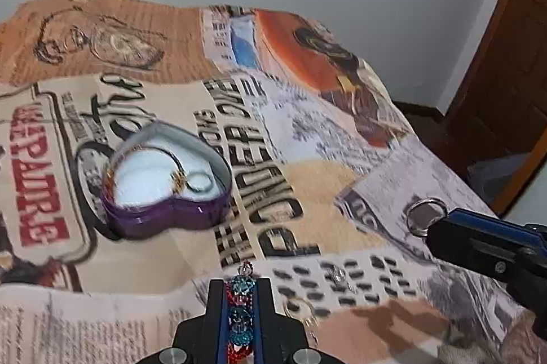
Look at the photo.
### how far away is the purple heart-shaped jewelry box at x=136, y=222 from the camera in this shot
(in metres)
0.241 metres

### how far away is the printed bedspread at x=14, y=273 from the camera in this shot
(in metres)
0.193 metres

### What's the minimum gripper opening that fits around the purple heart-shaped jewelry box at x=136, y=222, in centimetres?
10.0 centimetres

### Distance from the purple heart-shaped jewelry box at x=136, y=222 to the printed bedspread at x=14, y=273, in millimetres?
96 millimetres

